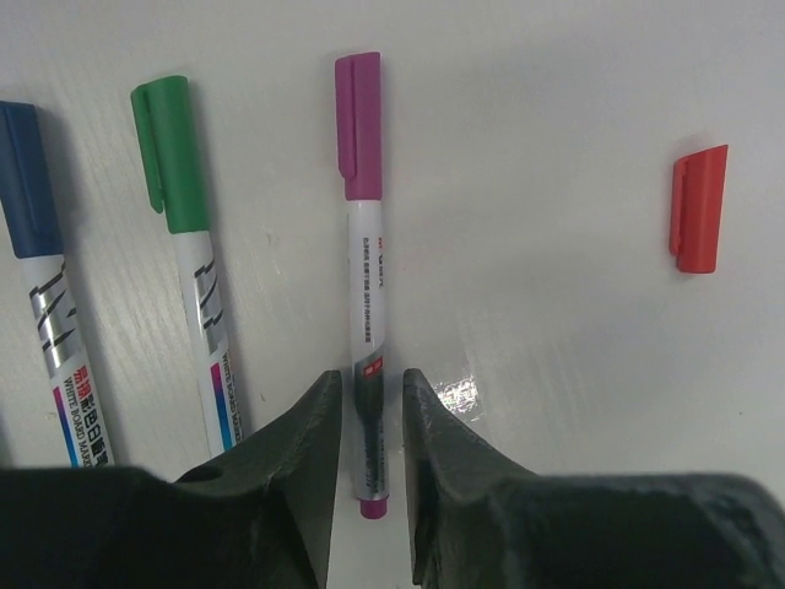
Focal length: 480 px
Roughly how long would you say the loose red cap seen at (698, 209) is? 4.0 centimeters
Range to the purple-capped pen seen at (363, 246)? 14.0 centimeters
